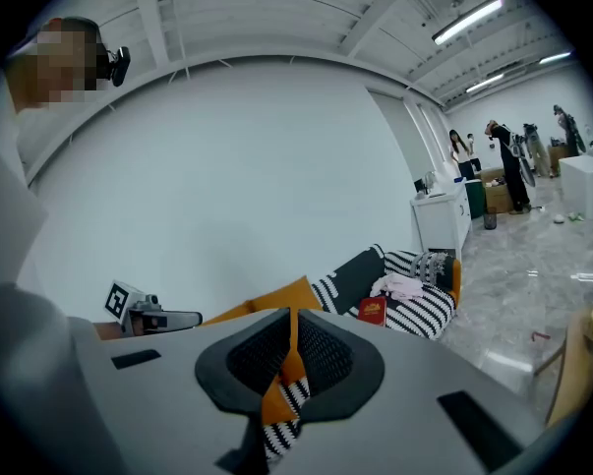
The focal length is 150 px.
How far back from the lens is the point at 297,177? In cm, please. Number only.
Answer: 101.3
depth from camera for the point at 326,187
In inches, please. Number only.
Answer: 42.7
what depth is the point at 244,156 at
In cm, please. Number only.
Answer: 89.8
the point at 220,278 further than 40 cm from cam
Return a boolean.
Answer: True
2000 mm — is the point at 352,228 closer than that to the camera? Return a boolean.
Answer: True
